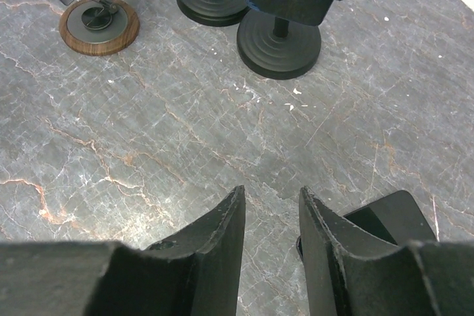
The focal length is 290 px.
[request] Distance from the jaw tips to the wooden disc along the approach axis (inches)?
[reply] 9.6
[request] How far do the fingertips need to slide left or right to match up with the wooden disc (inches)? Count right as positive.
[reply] -8.2
